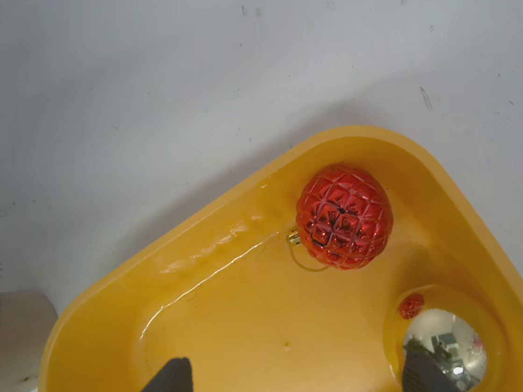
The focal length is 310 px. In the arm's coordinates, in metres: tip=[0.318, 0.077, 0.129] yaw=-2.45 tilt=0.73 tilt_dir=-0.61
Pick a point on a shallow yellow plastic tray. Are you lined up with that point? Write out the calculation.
Shallow yellow plastic tray: at (283, 334)
Spot straight below the gripper: (318, 319)
Offset right in the image ≈ -0.023 m
Offset up in the image ≈ -0.009 m
Image right, in the arm's axes = (cos(yaw), sin(yaw)) = (cos(-2.45), sin(-2.45)) = (-0.770, -0.638)
Image up, in the arm's axes = (-sin(yaw), cos(yaw)) = (0.638, -0.770)
Move = offset right × image right + offset up × image up = -0.023 × (-0.770, -0.638) + (-0.009) × (0.638, -0.770) = (0.012, 0.022) m
New position = tip + move = (0.318, 0.077) + (0.012, 0.022) = (0.330, 0.099) m
Distance to move = √(0.012² + 0.022²) = 0.025 m
Lined up (within 0.02 m)? 0.025 ≥ 0.02, so no
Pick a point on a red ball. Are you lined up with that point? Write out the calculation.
Red ball: at (346, 220)
Spot straight below the gripper: (318, 319)
Offset right in the image ≈ 0.021 m
Offset up in the image ≈ 0.053 m
Image right, in the arm's axes = (cos(yaw), sin(yaw)) = (cos(-2.45), sin(-2.45)) = (-0.770, -0.638)
Image up, in the arm's axes = (-sin(yaw), cos(yaw)) = (0.638, -0.770)
Move = offset right × image right + offset up × image up = 0.021 × (-0.770, -0.638) + 0.053 × (0.638, -0.770) = (0.018, -0.054) m
New position = tip + move = (0.318, 0.077) + (0.018, -0.054) = (0.336, 0.023) m
Distance to move = √(0.018² + (-0.054)²) = 0.057 m
Lined up (within 0.02 m)? 0.057 ≥ 0.02, so no
